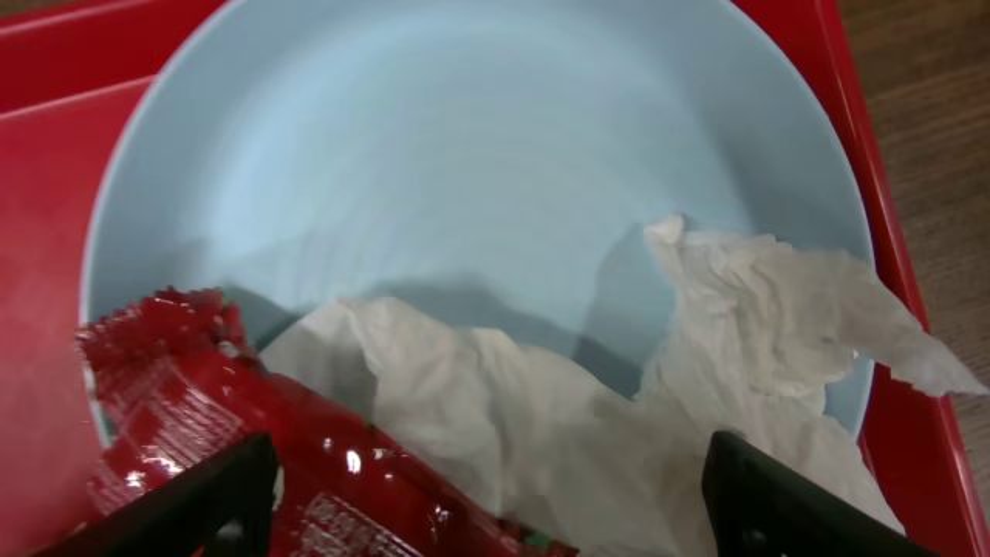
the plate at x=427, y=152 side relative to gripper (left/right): left
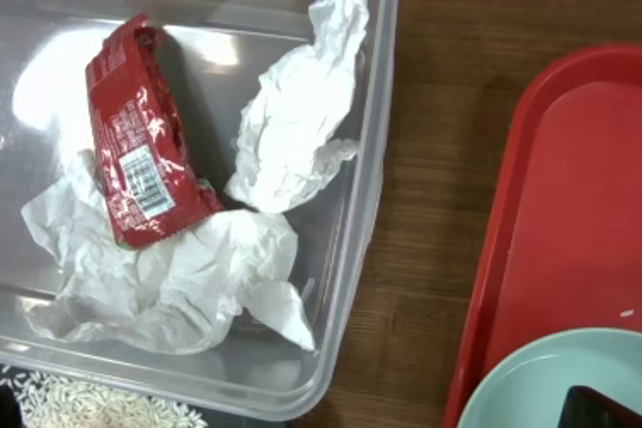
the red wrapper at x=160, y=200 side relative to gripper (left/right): left
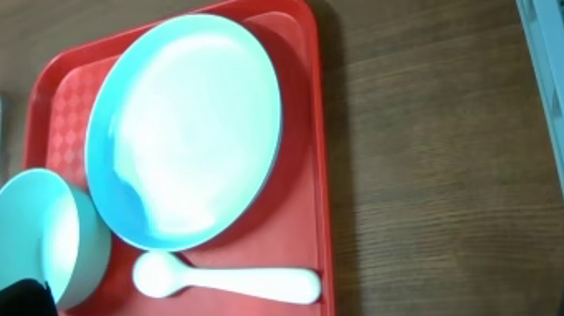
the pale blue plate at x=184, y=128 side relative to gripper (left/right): left
